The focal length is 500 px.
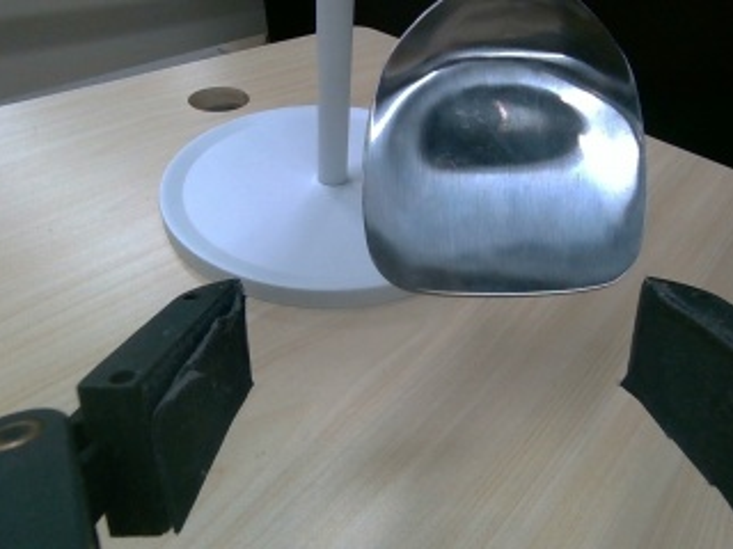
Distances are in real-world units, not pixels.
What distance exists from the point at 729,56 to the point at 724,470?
68.0 cm

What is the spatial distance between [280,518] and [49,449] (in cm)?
13.8

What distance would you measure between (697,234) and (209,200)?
316 mm

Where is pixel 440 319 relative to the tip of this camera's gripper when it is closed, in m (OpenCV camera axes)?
(0.023, 0.015, 0.141)

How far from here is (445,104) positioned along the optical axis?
137 millimetres

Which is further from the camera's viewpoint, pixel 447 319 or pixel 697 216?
pixel 697 216

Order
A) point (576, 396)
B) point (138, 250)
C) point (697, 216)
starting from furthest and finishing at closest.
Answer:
point (697, 216) → point (138, 250) → point (576, 396)

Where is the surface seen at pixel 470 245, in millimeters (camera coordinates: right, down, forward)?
(29, -8, 139)

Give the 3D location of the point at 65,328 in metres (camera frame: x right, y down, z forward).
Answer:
(-0.142, 0.025, 0.241)

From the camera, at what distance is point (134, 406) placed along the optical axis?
0.066m

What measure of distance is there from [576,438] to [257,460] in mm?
132

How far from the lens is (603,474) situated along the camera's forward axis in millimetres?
196

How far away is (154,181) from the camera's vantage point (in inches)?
13.09

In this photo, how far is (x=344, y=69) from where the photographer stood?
0.898ft

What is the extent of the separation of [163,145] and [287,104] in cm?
11.3

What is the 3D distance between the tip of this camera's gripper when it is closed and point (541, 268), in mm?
43

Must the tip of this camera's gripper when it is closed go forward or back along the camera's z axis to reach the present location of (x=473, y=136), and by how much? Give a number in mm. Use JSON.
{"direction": "forward", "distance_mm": 24}

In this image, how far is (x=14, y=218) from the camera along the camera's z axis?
298 millimetres

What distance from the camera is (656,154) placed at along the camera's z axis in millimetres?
395

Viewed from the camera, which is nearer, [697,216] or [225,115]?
[697,216]

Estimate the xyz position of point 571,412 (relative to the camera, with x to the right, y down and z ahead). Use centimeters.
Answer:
(9.1, 6.2, 21.6)

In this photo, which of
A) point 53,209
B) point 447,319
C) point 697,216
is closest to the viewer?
point 447,319

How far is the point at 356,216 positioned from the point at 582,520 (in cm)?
19.2

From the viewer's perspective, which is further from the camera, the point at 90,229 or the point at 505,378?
the point at 90,229

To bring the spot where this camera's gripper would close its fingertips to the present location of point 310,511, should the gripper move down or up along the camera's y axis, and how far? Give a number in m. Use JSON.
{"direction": "down", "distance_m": 0.079}

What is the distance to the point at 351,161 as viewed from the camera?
1.115ft

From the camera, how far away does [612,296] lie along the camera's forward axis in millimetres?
273
